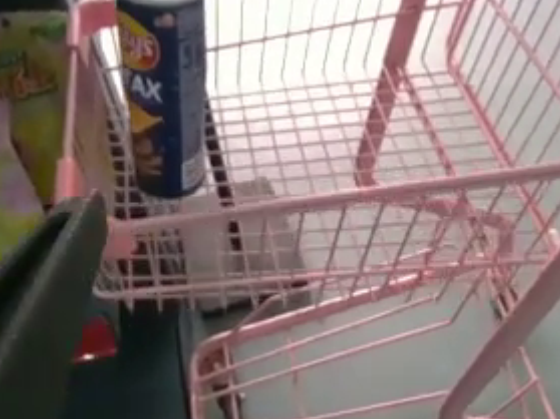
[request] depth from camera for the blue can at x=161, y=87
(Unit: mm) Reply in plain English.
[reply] I'd say 541 mm.
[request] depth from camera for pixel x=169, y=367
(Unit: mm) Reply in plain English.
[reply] I'd say 1017 mm.
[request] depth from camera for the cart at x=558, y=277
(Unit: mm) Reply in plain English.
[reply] I'd say 502 mm.
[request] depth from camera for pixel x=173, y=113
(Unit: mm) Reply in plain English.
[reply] I'd say 562 mm.
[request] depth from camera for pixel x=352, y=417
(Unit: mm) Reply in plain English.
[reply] I'd say 1110 mm.
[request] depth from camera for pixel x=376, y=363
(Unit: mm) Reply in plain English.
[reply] I'd say 1178 mm.
